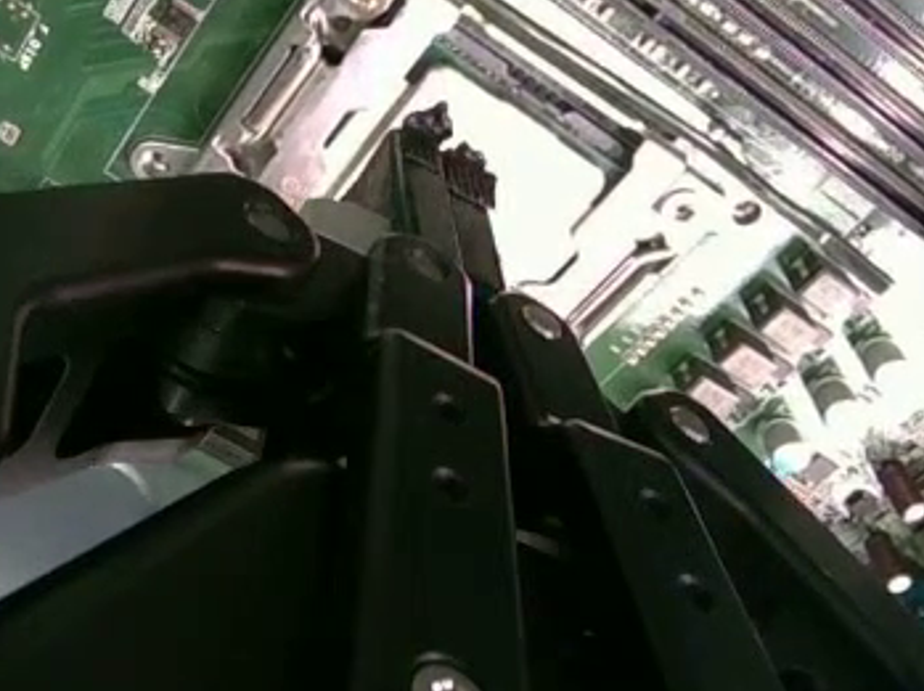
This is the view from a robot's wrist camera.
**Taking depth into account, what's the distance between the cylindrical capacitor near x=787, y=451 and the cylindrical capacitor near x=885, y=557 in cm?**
About 4 cm.

